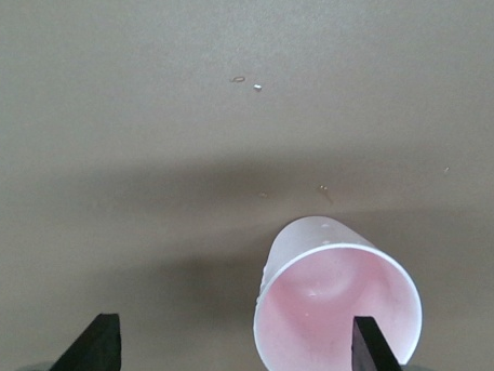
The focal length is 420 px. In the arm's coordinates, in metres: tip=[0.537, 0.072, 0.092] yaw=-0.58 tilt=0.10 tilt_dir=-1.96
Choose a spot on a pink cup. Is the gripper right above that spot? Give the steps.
Pink cup: pixel (326, 277)
Going straight down, the gripper lands at: (244, 238)
Offset right in the picture ≈ 0.052 m
Offset up in the picture ≈ -0.026 m
Picture right, in the arm's axes = (cos(yaw), sin(yaw)) = (cos(-0.58), sin(-0.58)) = (0.836, -0.548)
Picture up, in the arm's axes = (-sin(yaw), cos(yaw)) = (0.548, 0.836)
Move = offset right × picture right + offset up × picture up = 0.052 × (0.836, -0.548) + (-0.026) × (0.548, 0.836) = (0.029, -0.050) m
Goal = tip + move = (0.537, 0.072) + (0.029, -0.050) = (0.566, 0.022) m
Length of the move = √(0.029² + (-0.050)²) = 0.058 m
Lined up (within 0.02 m)? 0.058 ≥ 0.02, so no
